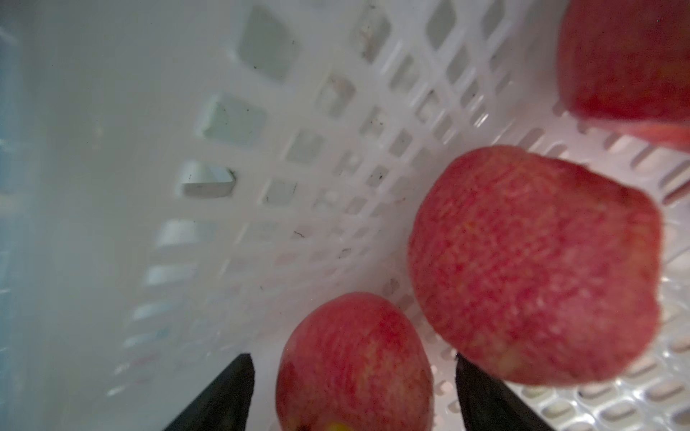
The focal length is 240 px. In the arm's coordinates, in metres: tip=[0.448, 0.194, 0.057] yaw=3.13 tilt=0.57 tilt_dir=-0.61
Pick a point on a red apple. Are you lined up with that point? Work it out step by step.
Red apple: at (355, 369)
Going straight down, the gripper lands at: (347, 363)
Error right in the picture ≈ 0.011 m
Error up in the picture ≈ 0.012 m, ignoring height (the point only appears below the landing spot because of the viewpoint)
Picture right, in the arm's axes = (cos(yaw), sin(yaw)) = (cos(3.13), sin(3.13)) = (-1.000, 0.012)
Picture up, in the arm's axes = (-sin(yaw), cos(yaw)) = (-0.012, -1.000)
Move = error right × picture right + error up × picture up = 0.011 × (-1.000, 0.012) + 0.012 × (-0.012, -1.000) = (-0.011, -0.012) m
Goal = tip + move = (0.448, 0.194) + (-0.011, -0.012) = (0.437, 0.182) m
Distance to move = √((-0.011)² + (-0.012)²) = 0.016 m
Lined up (within 0.02 m)? 0.016 < 0.02, so yes
